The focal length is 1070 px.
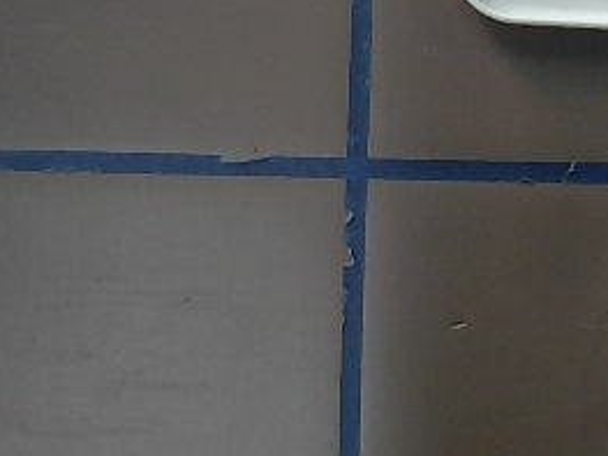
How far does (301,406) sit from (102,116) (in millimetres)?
168

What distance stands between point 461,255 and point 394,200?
0.042 metres

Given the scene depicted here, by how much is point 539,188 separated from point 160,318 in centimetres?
19.2

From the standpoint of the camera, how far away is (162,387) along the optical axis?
52.1 centimetres

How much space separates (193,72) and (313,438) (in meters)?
0.184

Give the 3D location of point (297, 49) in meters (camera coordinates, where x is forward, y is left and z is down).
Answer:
(0.509, 0.003, -0.084)

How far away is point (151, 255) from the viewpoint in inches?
20.42

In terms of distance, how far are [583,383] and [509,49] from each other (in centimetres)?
16.3

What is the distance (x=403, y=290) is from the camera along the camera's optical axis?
51.0cm

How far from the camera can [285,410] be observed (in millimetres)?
517

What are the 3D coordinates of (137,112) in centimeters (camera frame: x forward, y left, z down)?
(51.6, 7.9, -5.5)

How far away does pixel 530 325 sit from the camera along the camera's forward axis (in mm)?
505

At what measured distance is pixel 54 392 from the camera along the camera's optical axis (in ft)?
1.723

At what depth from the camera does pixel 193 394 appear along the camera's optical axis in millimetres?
520

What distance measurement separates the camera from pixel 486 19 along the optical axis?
0.501 meters

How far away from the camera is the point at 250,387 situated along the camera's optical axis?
51.8cm

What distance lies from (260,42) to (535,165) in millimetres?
143

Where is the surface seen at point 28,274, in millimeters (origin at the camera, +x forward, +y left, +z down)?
(524, 132, 22)
